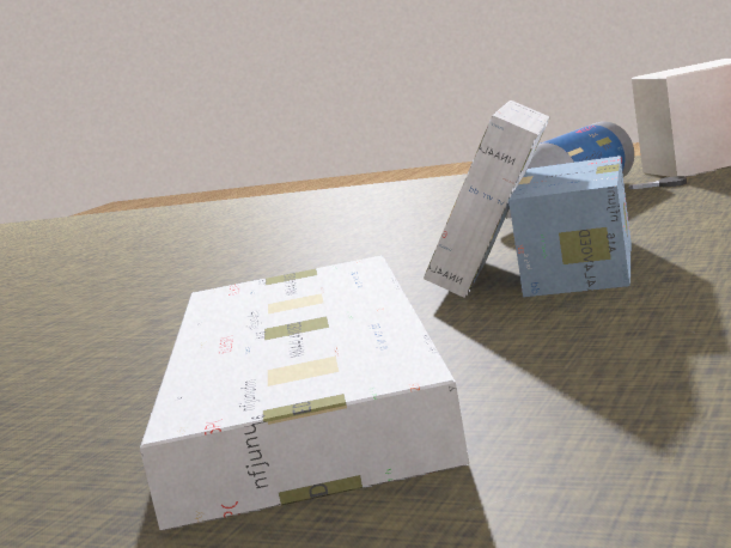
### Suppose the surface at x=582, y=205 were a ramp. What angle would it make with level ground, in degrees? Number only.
90

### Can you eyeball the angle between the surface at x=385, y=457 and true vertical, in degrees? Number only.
0

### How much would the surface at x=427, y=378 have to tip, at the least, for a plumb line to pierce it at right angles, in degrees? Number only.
1

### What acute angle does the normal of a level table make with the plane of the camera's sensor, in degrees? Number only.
13

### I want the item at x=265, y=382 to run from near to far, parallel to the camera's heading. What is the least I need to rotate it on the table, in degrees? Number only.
3

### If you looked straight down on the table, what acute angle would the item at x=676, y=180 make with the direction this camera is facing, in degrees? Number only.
72

